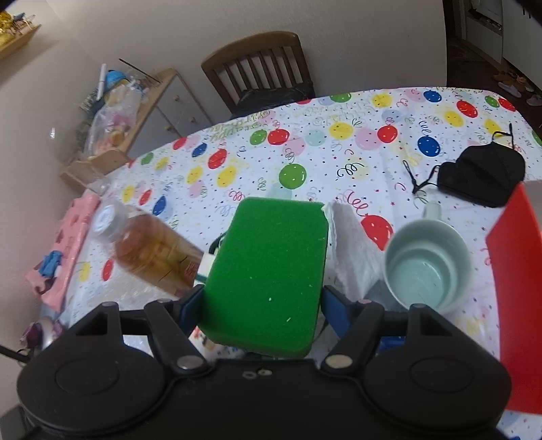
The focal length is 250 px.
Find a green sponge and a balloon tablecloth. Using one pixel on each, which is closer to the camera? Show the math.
Green sponge: pixel (271, 270), depth ≈ 13.7 cm
Balloon tablecloth: pixel (339, 135), depth ≈ 37.6 cm
Depths: 13.7 < 37.6
Closer: green sponge
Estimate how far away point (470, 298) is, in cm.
19.6
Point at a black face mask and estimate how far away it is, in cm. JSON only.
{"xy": [480, 175], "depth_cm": 23.5}
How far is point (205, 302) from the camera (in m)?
0.132
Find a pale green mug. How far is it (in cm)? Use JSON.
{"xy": [429, 264], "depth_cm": 22.4}
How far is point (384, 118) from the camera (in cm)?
35.9
